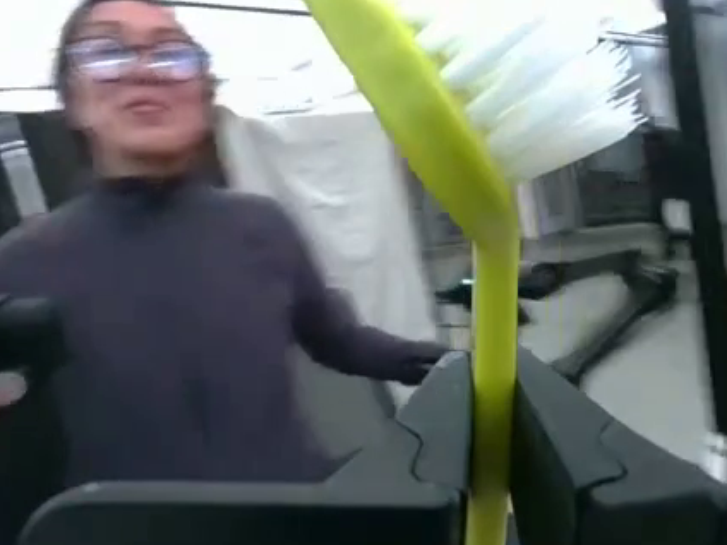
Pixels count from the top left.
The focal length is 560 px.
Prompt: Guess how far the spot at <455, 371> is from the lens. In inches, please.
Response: The estimated depth of the spot at <455, 371> from the camera is 3.6 inches.

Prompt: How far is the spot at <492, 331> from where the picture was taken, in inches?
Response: The camera is separated from the spot at <492, 331> by 3.3 inches.

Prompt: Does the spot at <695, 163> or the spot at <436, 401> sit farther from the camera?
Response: Out of the spot at <695, 163> and the spot at <436, 401>, the one further from the camera is the spot at <695, 163>.

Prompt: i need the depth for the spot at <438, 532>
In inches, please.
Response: The spot at <438, 532> appears at a camera distance of 1.4 inches.

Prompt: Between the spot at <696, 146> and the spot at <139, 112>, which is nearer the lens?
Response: Of the spot at <696, 146> and the spot at <139, 112>, the one nearer the lens is the spot at <696, 146>.

